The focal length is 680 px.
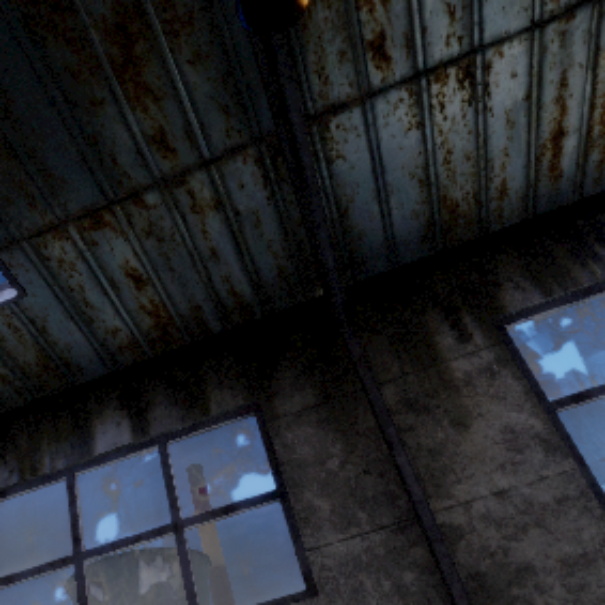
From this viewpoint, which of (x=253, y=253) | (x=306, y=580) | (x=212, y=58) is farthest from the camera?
(x=253, y=253)

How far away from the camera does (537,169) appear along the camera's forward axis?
7.45m

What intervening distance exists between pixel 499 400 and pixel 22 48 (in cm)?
507

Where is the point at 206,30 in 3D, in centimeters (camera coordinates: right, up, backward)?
(-79, 207, -547)

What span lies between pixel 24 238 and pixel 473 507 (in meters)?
4.71

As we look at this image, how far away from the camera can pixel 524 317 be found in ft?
23.8

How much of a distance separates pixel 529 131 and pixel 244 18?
384cm

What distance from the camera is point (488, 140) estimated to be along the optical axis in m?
7.01

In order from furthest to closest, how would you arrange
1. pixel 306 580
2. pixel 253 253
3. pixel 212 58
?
pixel 253 253 → pixel 306 580 → pixel 212 58

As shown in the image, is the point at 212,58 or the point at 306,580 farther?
the point at 306,580

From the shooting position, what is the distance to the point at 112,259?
6628mm

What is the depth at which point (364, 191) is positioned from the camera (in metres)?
6.98

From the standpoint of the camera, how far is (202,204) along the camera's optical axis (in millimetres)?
6512

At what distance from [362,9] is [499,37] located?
1265mm

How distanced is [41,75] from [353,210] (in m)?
3.23

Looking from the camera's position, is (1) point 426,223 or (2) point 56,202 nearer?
(2) point 56,202

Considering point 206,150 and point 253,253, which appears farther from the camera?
point 253,253

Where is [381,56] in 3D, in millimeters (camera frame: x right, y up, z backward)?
(571, 1983, -6086)

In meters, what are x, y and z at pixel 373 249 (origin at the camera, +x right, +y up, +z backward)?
(0.66, 0.52, -7.54)

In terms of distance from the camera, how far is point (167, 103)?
5.75m

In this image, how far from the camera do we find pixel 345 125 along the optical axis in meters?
6.42

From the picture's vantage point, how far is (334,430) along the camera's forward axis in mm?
6778

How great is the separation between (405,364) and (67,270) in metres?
3.49
